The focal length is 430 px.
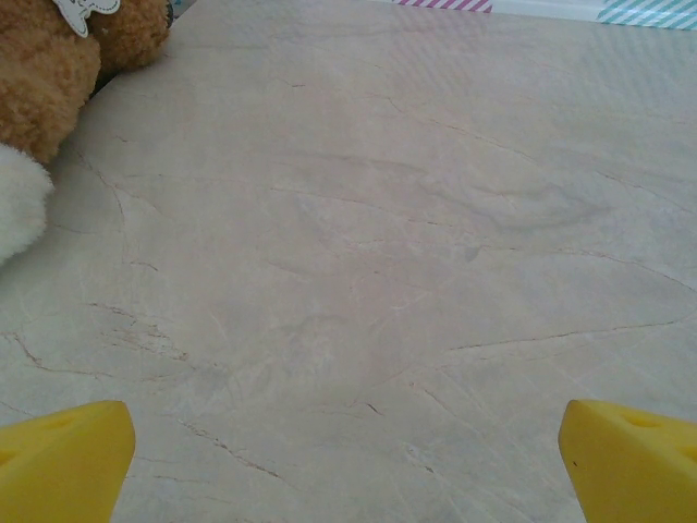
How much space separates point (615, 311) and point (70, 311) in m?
0.234

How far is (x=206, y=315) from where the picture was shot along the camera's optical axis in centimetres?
18.0

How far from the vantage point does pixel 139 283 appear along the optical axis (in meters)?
0.190

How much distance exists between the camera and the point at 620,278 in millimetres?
192

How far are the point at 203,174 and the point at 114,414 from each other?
17.2cm

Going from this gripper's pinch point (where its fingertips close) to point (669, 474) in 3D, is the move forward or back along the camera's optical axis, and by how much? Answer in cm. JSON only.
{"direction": "back", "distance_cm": 2.9}

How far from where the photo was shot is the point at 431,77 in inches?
11.92

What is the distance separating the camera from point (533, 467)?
0.143 metres

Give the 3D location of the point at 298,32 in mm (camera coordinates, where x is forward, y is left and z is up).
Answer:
(348, 35, 189)

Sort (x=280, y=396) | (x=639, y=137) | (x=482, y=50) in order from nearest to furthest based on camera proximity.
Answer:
(x=280, y=396), (x=639, y=137), (x=482, y=50)

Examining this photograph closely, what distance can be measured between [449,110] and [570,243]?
121 millimetres

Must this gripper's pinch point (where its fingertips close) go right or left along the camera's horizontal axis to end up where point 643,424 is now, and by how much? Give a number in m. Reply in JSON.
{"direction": "right", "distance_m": 0.054}

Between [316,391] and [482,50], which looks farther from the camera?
[482,50]

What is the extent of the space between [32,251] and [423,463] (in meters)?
0.198

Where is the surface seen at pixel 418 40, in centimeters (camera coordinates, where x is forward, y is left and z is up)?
(33.9, -6.1, 17.7)

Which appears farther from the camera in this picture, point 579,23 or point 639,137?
point 579,23

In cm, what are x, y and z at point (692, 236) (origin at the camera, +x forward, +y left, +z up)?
(20.8, -17.2, 1.3)

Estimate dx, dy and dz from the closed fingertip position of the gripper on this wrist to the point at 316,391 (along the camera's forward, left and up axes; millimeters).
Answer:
(67, 10, -13)

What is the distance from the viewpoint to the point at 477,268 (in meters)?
0.196

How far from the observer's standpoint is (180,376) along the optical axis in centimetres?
16.3

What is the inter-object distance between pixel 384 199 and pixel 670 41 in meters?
0.303

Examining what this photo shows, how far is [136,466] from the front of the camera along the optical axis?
0.143 metres

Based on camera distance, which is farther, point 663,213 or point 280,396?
point 663,213

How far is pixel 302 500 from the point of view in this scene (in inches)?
5.37

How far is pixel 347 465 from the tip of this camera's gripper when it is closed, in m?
0.060

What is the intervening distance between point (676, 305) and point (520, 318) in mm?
71

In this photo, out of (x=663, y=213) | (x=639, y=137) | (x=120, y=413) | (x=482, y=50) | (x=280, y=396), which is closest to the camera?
(x=120, y=413)
